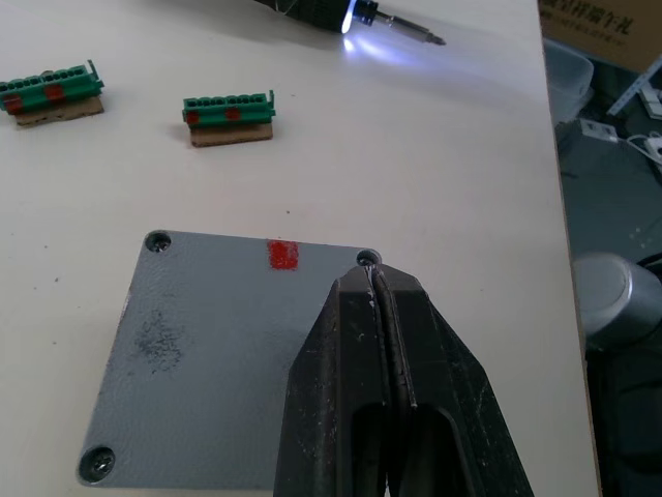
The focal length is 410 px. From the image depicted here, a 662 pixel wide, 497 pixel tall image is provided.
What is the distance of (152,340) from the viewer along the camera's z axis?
11.3cm

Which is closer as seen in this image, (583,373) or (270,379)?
(270,379)

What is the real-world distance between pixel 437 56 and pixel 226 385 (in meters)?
0.28

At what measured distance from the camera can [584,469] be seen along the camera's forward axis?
168 mm

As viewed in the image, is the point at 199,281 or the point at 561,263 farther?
the point at 561,263

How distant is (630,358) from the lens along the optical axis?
31.4 centimetres

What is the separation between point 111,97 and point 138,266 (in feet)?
0.51

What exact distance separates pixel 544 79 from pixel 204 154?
26.1cm

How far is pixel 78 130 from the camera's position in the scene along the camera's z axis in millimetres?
215

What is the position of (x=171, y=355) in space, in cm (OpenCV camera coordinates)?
(-4.4, 3.0, 11.1)

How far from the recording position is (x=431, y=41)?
1.001 feet

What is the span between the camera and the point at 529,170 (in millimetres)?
254

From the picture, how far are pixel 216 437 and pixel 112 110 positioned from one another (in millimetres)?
198

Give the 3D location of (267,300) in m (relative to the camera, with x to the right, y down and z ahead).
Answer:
(-0.019, 0.016, 0.122)

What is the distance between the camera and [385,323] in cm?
7.3

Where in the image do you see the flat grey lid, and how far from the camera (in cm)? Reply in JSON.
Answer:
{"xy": [207, 351], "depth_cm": 11.3}

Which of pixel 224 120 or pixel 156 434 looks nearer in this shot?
pixel 156 434

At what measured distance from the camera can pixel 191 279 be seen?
0.404 ft
